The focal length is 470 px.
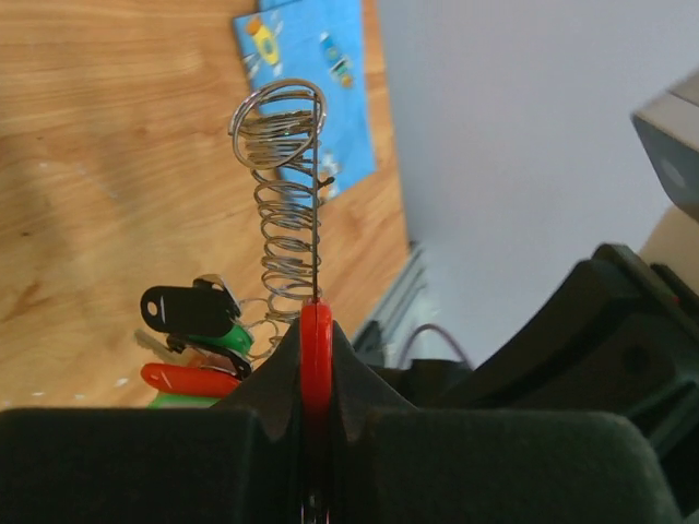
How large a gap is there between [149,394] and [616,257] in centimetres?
24.6

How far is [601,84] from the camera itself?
0.57 metres

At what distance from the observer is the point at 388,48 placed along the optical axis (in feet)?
2.10

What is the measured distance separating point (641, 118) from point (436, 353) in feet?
2.40

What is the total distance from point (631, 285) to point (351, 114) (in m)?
0.36

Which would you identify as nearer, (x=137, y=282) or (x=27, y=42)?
(x=27, y=42)

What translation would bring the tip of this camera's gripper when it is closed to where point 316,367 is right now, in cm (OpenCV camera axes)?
(0.3, 0.3, -4.8)

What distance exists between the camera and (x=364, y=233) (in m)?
0.55

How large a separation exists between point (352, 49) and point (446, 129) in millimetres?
245

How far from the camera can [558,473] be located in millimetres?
33

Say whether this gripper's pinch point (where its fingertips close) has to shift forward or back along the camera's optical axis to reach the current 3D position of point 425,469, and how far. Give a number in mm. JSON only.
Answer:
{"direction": "back", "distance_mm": 116}

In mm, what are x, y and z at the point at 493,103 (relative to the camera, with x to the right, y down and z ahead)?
(185, -206, 626)

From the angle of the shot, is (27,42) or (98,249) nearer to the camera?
(27,42)

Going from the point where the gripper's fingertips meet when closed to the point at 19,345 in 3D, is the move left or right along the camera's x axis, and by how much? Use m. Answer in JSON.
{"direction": "left", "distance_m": 0.139}

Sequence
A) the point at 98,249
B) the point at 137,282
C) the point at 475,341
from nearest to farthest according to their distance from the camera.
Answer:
the point at 98,249 → the point at 137,282 → the point at 475,341

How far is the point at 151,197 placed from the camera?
0.880 feet

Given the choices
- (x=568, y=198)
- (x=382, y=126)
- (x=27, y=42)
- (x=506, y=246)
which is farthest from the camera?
(x=506, y=246)

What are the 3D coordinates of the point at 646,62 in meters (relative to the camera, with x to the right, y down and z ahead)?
(0.333, -0.224, 0.549)

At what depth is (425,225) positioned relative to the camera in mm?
735

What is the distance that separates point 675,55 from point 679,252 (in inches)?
20.38

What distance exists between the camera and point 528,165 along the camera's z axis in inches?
25.31

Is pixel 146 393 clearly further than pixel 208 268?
No

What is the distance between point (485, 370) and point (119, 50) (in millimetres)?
243

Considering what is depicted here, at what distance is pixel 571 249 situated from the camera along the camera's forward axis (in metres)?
0.67

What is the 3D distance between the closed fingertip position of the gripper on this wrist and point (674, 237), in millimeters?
114

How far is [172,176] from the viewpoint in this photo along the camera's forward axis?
0.926ft

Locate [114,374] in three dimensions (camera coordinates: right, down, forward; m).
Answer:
(-0.128, 0.061, 0.247)
